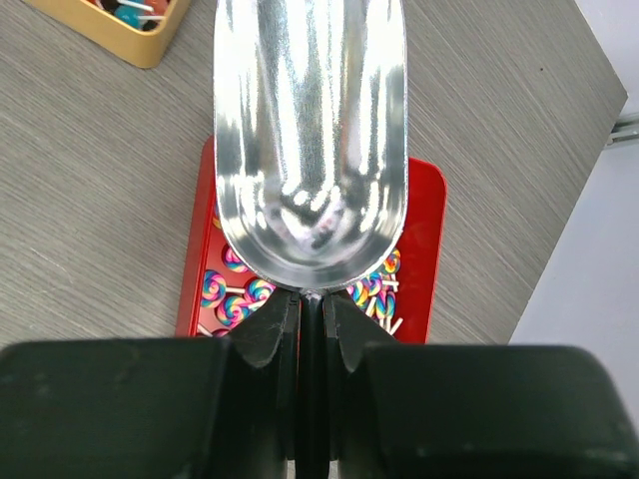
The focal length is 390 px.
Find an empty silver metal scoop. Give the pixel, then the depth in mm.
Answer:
[311,130], 118 mm

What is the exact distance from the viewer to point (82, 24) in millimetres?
234

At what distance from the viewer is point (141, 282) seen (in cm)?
26.9

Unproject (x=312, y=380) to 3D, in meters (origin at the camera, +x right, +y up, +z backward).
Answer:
(-0.002, -0.035, -0.096)

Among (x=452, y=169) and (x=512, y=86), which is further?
(x=512, y=86)

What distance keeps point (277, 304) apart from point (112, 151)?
0.211 m

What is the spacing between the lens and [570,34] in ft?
1.533

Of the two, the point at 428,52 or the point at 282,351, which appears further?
the point at 428,52

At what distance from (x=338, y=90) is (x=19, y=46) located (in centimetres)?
23.5

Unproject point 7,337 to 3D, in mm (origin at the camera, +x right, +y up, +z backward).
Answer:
(-192, -60, -237)

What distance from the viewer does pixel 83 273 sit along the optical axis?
253 millimetres

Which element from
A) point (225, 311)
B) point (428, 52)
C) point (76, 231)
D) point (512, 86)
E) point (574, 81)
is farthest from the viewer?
point (574, 81)

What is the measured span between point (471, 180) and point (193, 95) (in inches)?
11.05

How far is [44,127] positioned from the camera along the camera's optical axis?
0.242 m

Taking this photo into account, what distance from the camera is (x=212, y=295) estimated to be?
0.282 metres

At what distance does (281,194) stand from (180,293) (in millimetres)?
190

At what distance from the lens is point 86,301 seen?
0.836ft

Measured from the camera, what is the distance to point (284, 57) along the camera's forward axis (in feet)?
0.374
